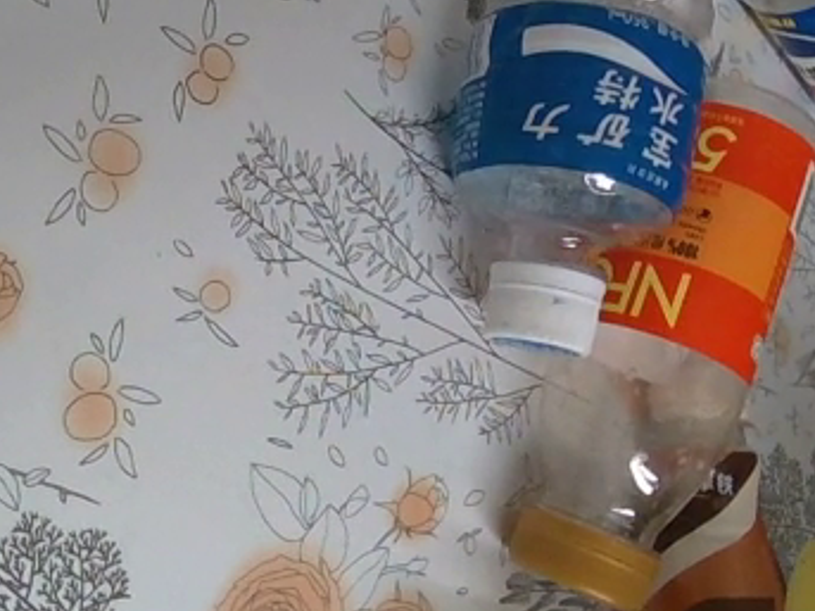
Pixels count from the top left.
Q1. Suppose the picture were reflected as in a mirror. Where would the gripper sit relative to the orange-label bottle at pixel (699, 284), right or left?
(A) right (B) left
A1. (A)

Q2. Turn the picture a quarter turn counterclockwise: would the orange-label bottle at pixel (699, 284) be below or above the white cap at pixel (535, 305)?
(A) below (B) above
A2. (B)

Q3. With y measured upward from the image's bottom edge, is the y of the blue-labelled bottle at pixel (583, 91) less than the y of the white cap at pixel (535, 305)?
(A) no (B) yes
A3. (A)

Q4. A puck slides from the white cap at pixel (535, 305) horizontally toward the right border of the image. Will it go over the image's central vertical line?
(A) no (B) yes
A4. (A)

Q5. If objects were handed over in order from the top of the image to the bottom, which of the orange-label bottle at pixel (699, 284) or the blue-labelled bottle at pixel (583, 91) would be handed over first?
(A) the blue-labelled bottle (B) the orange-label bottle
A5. (A)

